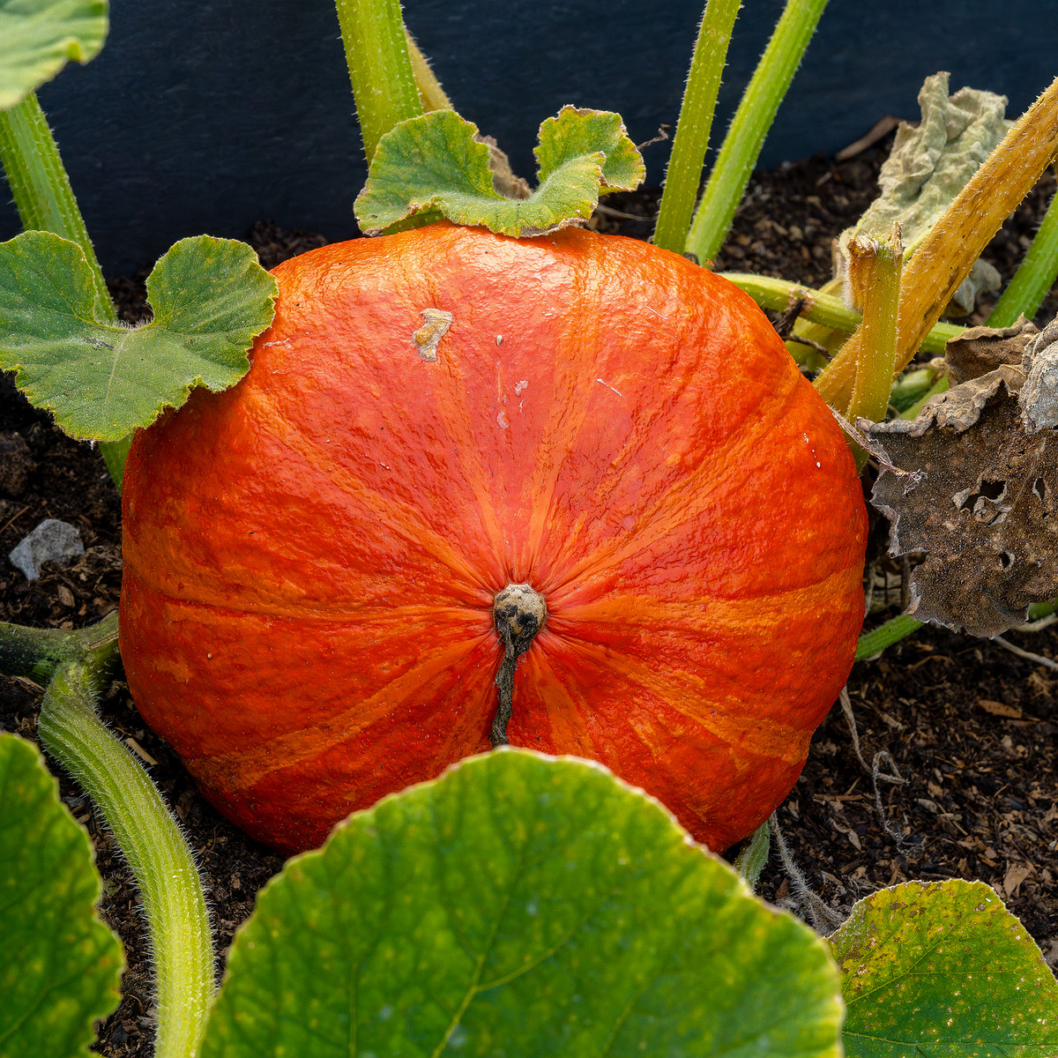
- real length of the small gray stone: 3.1 centimeters.
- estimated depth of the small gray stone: 74.8 centimeters.
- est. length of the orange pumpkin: 25.1 centimeters.
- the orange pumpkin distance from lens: 58.8 centimeters.
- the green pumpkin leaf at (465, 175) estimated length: 10.4 centimeters.
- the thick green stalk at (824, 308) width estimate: 1.2 centimeters.
